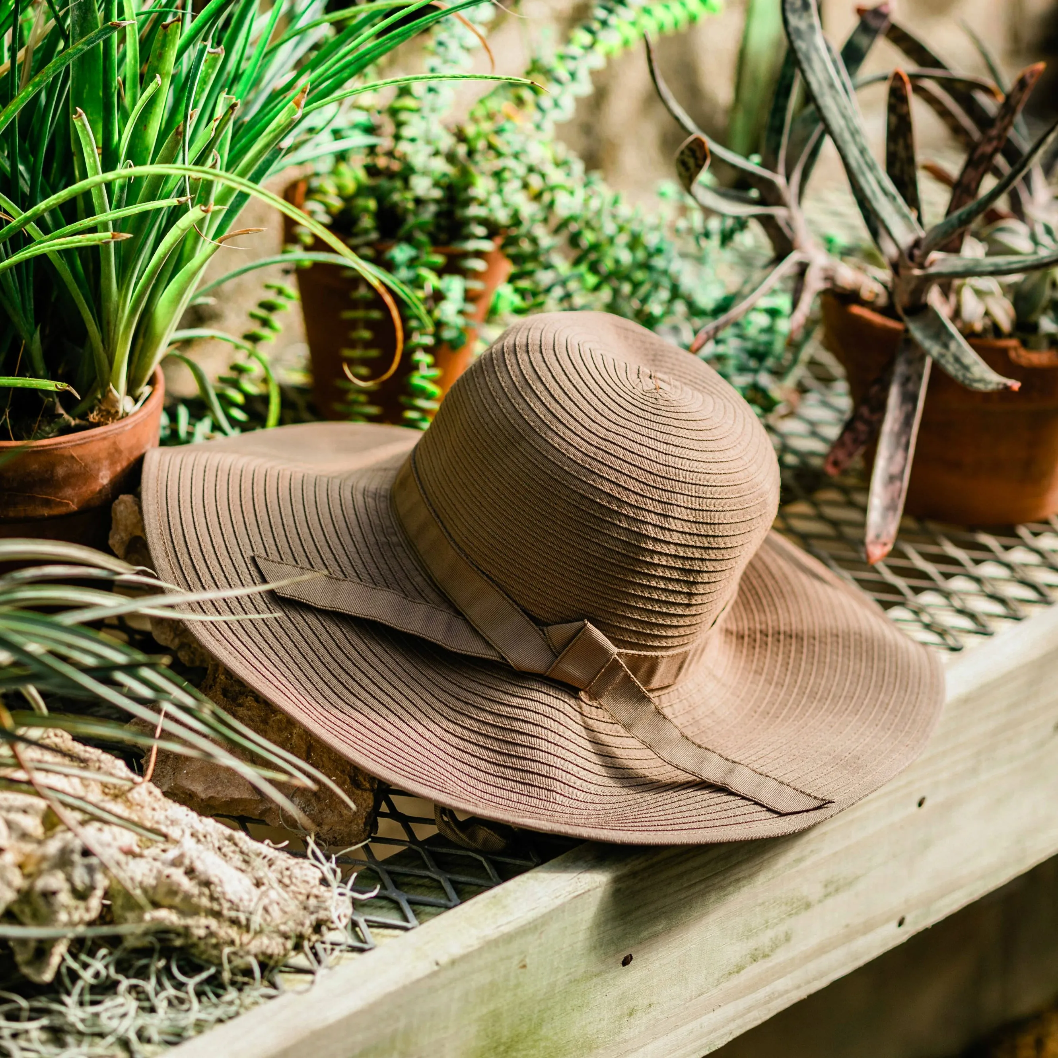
Query: Is the terracotta pot near (x=335, y=329) nearer the camera than the hat crown, or is it the reverse?
Result: The hat crown.
Query: Let me know the depth of the hat brim. [centimetres]
Result: 80.1cm.
Query: Report the depth value at the surface at (x=428, y=591). [centimetres]
Result: 83.0cm.
Query: Distance from camera: which is greater, the surface at (x=765, y=586) or the brown sun hat near (x=549, y=598)?
Result: The surface at (x=765, y=586).
Query: does the camera sit more than 30cm from the hat's ribbon band near (x=530, y=645)
Result: Yes.
Query: From the camera, how far is the surface at (x=939, y=413)? [centimetres]
Result: 109.3cm.
Query: The surface at (x=154, y=131) — depth? [centimetres]
Result: 80.5cm.
